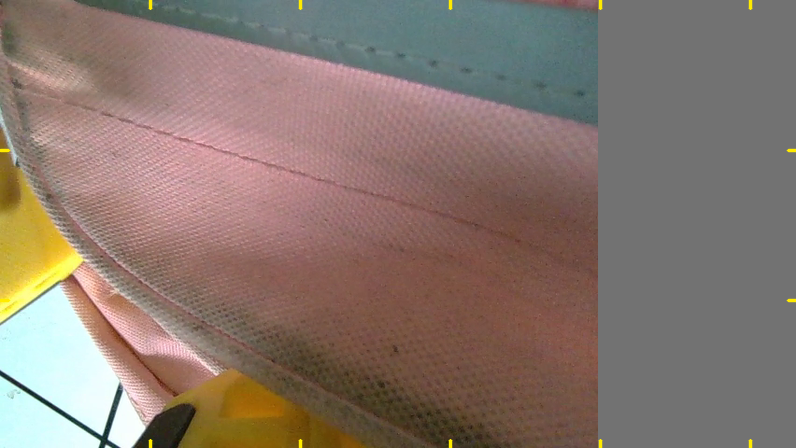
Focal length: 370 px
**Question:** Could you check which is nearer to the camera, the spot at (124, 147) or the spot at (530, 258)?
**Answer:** the spot at (530, 258)

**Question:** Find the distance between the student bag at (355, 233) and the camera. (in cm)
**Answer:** 11.1 centimetres

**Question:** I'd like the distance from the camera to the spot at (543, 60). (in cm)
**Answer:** 10.8 centimetres

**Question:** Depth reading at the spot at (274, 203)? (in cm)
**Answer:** 11.8 centimetres

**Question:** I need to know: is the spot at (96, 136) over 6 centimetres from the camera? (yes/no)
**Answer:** yes

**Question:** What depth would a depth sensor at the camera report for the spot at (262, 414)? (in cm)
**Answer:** 6.3 centimetres

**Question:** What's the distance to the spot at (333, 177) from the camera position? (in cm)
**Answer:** 11.9 centimetres

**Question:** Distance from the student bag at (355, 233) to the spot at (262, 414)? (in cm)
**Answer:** 6.1 centimetres

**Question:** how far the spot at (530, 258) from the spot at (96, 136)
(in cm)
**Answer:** 14.7 centimetres

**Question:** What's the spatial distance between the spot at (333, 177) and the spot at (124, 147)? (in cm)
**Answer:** 7.3 centimetres

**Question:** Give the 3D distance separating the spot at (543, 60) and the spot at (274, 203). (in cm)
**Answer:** 9.1 centimetres

